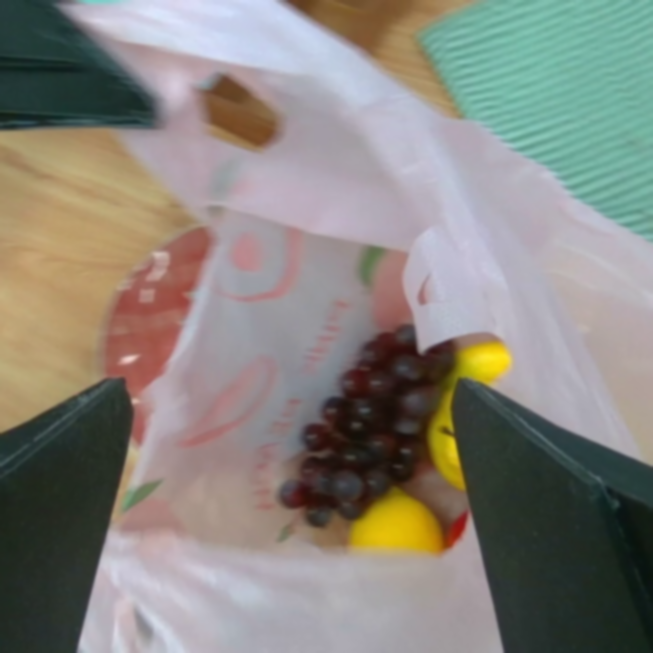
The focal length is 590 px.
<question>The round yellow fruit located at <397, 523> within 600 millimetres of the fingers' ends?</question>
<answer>Yes.</answer>
